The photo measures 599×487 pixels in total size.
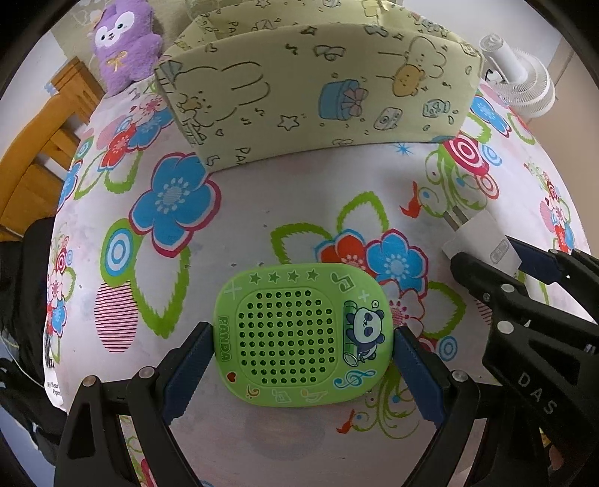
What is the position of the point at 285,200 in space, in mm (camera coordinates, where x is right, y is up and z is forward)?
(-11, 40, 149)

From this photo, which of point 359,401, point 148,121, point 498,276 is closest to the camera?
point 498,276

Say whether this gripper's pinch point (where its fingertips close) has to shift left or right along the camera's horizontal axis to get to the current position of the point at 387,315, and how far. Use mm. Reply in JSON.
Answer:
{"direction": "right", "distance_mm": 44}

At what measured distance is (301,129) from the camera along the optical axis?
0.426ft

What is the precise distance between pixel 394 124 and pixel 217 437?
9.53 inches

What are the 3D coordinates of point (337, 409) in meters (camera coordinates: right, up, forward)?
(0.021, -0.087, 0.113)

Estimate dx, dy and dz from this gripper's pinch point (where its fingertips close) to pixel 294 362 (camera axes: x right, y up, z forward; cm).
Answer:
(-0.3, -1.5, -2.4)

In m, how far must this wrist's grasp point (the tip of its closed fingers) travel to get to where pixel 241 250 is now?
0.057

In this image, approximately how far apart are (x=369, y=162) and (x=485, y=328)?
149mm

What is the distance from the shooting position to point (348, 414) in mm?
112

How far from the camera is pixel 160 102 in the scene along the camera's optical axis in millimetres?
200

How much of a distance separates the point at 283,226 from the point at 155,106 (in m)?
0.253

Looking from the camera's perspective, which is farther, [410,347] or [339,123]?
[339,123]

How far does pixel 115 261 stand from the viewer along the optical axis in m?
0.144

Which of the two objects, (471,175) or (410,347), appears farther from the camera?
(471,175)

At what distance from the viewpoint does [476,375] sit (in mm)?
111

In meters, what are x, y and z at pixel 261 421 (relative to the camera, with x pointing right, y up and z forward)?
(-0.025, -0.096, 0.113)

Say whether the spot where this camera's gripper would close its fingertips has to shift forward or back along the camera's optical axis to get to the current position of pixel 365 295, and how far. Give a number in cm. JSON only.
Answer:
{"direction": "back", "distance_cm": 1.8}

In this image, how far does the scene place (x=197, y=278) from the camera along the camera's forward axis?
0.451 ft

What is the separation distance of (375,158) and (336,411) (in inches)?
6.90

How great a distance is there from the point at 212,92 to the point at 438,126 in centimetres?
15.7

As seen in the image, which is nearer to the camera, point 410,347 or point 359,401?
point 410,347

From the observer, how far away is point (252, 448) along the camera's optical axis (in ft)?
0.352

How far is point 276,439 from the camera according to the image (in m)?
0.109

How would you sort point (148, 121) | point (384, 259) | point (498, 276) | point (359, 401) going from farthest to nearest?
point (148, 121), point (384, 259), point (359, 401), point (498, 276)

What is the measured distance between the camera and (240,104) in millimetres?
101

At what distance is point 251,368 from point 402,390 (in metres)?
0.090
